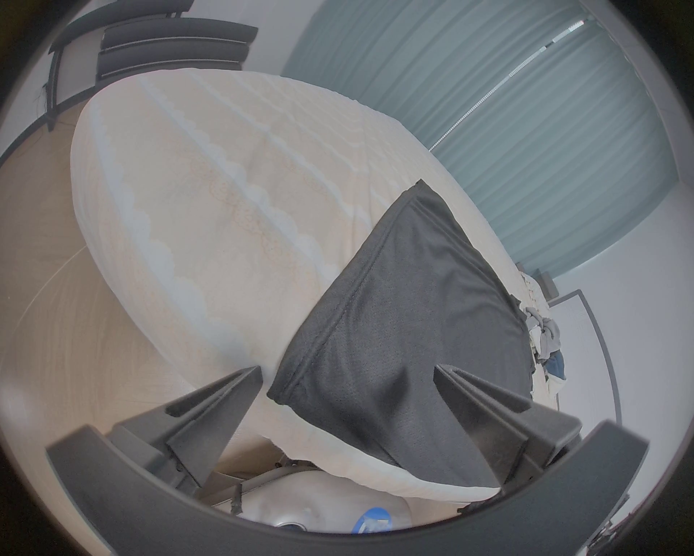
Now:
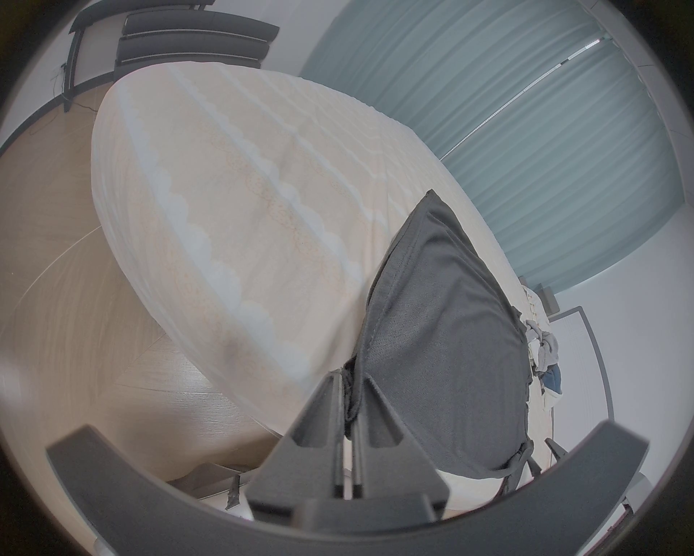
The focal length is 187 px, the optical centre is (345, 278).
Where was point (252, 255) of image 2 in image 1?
[216, 268]
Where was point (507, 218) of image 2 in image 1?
[501, 204]
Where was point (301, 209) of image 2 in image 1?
[270, 212]
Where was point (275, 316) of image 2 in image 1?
[243, 332]
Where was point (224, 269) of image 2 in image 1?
[188, 285]
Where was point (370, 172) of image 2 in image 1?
[351, 165]
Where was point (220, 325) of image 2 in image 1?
[189, 343]
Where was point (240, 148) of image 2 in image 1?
[206, 154]
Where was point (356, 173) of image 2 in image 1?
[335, 168]
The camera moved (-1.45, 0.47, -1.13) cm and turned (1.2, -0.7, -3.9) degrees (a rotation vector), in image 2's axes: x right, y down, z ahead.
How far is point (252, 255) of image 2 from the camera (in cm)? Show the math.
In image 1: (216, 268)
Lens distortion: too large to triangulate
Estimated depth ≈ 10.1 cm
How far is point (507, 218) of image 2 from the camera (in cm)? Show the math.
In image 1: (501, 204)
Lens distortion: too large to triangulate
Estimated depth ≈ 122.0 cm
